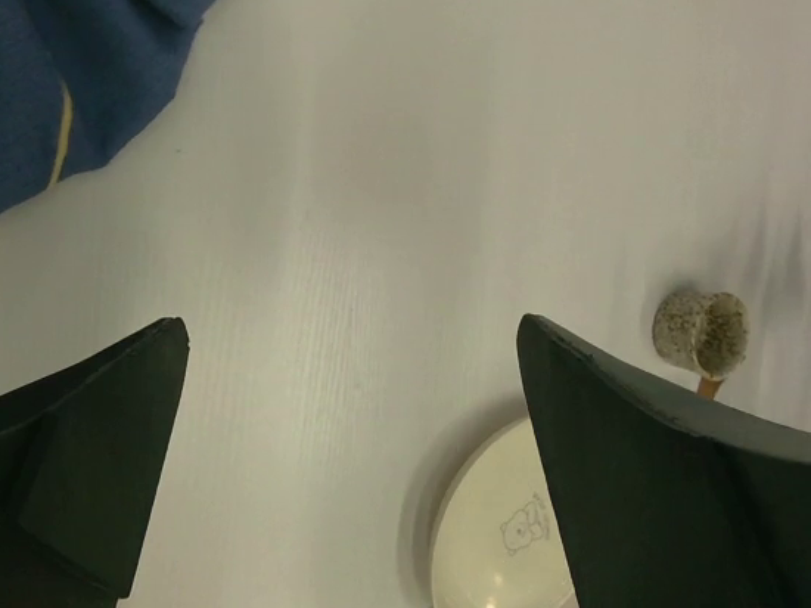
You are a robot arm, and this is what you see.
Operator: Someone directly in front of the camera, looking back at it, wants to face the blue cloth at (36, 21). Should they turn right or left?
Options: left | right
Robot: right
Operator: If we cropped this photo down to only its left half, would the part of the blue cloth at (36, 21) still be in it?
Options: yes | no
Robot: yes
